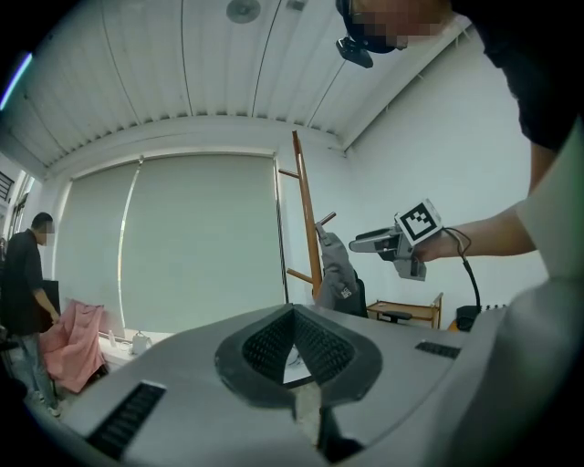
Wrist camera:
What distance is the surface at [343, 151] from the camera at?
Roughly 2.03 metres
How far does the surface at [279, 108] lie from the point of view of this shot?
Roughly 1.44 metres
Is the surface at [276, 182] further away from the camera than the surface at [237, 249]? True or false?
True
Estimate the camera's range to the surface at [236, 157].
Roughly 1.67 metres
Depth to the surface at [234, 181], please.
Roughly 1.58 metres
